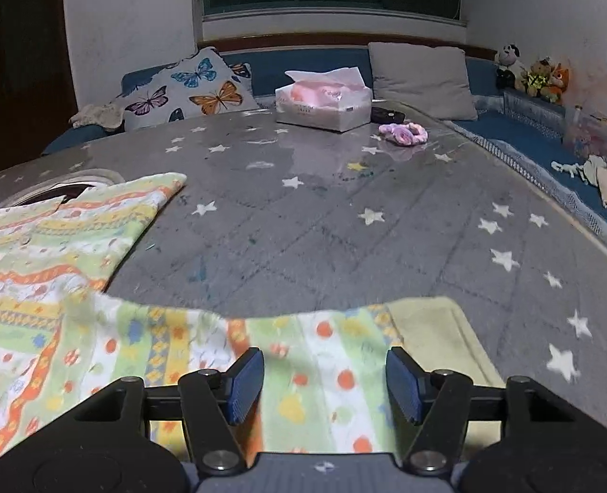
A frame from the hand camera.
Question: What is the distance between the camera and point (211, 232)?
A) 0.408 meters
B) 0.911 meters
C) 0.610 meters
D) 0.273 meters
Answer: D)

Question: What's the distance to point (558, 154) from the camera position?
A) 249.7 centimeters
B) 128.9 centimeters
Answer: B)

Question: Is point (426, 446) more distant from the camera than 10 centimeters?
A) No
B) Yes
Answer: A)

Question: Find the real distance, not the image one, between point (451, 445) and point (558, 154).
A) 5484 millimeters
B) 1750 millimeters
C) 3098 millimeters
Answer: B)

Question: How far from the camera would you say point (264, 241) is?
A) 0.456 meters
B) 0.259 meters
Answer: B)

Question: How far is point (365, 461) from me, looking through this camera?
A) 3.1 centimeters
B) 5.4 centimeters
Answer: B)

